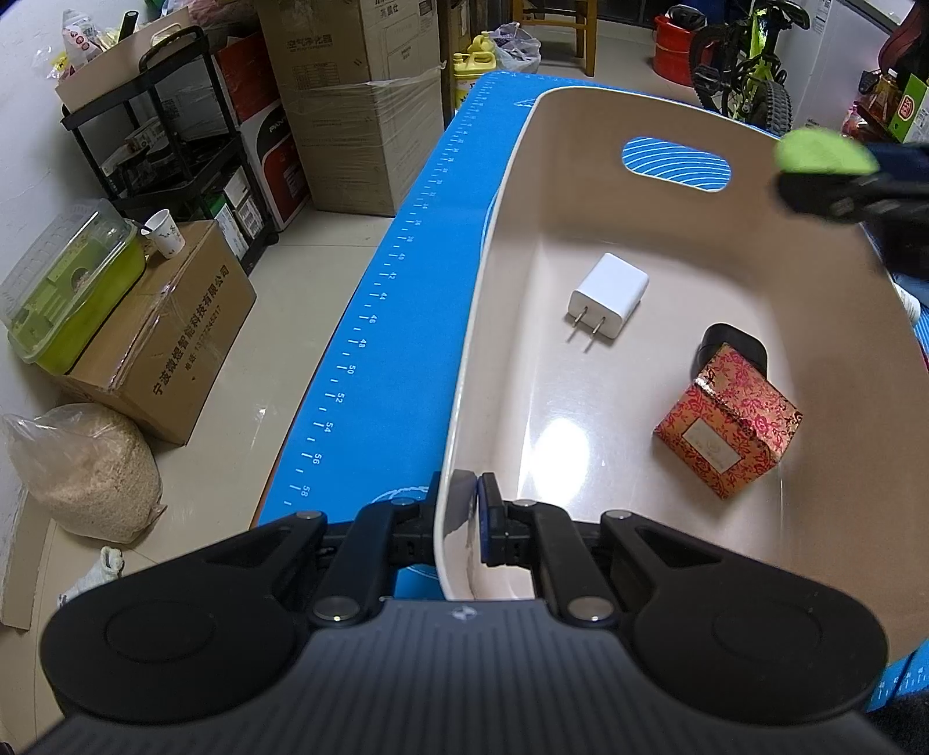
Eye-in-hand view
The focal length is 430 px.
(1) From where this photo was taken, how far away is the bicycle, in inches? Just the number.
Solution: 26.8
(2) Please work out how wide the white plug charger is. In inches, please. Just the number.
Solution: 1.5
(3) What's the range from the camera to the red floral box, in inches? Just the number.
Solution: 7.2
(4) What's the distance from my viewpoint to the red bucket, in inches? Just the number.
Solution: 56.7
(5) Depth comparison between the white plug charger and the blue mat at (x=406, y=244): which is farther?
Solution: blue mat
